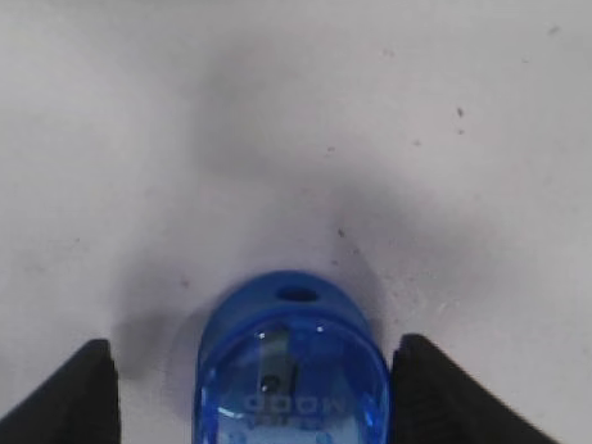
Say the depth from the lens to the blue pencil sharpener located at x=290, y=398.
11.3 centimetres
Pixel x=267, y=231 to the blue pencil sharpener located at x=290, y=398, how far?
3.2 centimetres
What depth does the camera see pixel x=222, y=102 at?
11.5 centimetres
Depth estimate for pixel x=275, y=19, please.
11.2 centimetres
